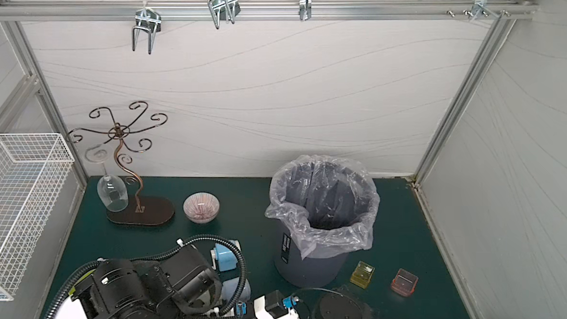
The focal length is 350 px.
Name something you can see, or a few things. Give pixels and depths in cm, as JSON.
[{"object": "red transparent shavings tray", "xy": [404, 283], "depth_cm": 97.5}, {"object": "striped ceramic bowl", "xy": [200, 207], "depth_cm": 113.5}, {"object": "dark oval glass rack", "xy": [157, 211], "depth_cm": 113.3}, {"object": "clear plastic bin liner", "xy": [325, 204], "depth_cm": 97.3}, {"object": "hanging wine glass", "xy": [112, 192], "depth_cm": 91.4}, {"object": "grey trash bin", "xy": [320, 272], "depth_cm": 98.4}]
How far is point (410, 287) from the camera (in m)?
0.943
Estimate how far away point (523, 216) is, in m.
0.822
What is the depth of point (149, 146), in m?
0.843
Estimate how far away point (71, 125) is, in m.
1.077
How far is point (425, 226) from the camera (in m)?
1.128
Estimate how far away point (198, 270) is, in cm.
45.1
